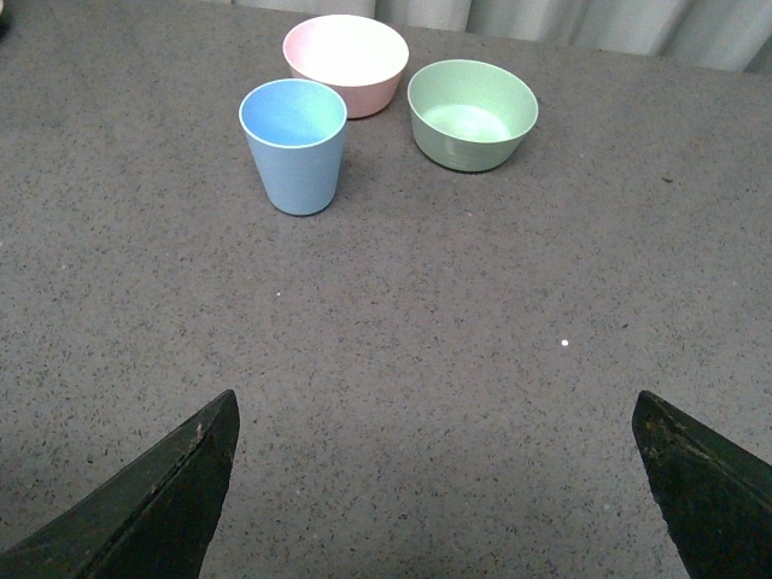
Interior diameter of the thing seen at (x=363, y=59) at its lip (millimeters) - 117 millimeters
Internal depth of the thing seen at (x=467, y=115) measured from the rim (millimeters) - 44 millimeters
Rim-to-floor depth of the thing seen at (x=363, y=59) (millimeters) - 44 millimeters
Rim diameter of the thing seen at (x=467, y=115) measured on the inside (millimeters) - 114 millimeters
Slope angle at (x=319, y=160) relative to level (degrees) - 82°
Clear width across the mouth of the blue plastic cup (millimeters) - 72 millimeters
